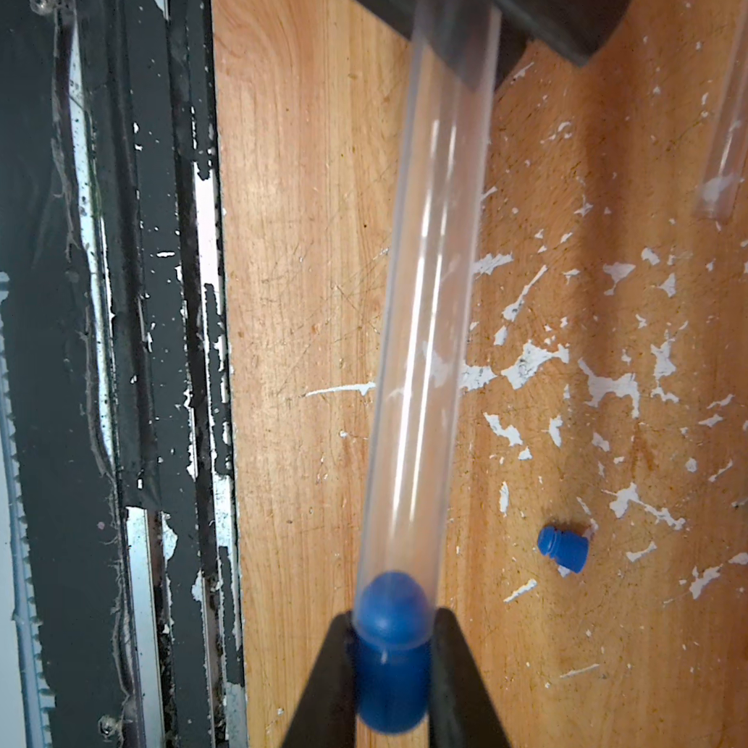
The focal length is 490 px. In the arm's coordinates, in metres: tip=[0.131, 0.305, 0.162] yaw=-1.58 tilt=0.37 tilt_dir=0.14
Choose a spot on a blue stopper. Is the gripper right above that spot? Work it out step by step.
Blue stopper: pixel (390, 678)
Where the gripper would land: (415, 439)
Error right in the picture ≈ 0.000 m
Error up in the picture ≈ 0.005 m, ignoring height (the point only appears below the landing spot because of the viewpoint)
Picture right, in the arm's axes = (cos(yaw), sin(yaw)) = (cos(-1.58), sin(-1.58)) = (-0.009, -1.000)
Picture up, in the arm's axes = (-sin(yaw), cos(yaw)) = (1.000, -0.009)
Move = error right * picture right + error up * picture up = 0.000 * (-0.009, -1.000) + 0.005 * (1.000, -0.009) = (0.005, 0.000) m
New position = tip + move = (0.131, 0.305) + (0.005, 0.000) = (0.136, 0.305) m
Length of the move = sqrt(0.005^2 + 0.000^2) = 0.005 m
Lined up (within 0.02 m)? 0.005 < 0.02, so yes
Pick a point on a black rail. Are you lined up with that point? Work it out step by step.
Black rail: pixel (136, 389)
Where the gripper would land: (415, 439)
Error right in the picture ≈ -0.145 m
Error up in the picture ≈ 0.020 m
Picture right, in the arm's axes = (cos(yaw), sin(yaw)) = (cos(-1.58), sin(-1.58)) = (-0.009, -1.000)
Picture up, in the arm's axes = (-sin(yaw), cos(yaw)) = (1.000, -0.009)
Move = error right * picture right + error up * picture up = -0.145 * (-0.009, -1.000) + 0.020 * (1.000, -0.009) = (0.021, 0.145) m
New position = tip + move = (0.131, 0.305) + (0.021, 0.145) = (0.152, 0.450) m
Length of the move = sqrt(0.021^2 + 0.145^2) = 0.147 m
Lined up (within 0.02 m)? 0.147 >= 0.02, so no
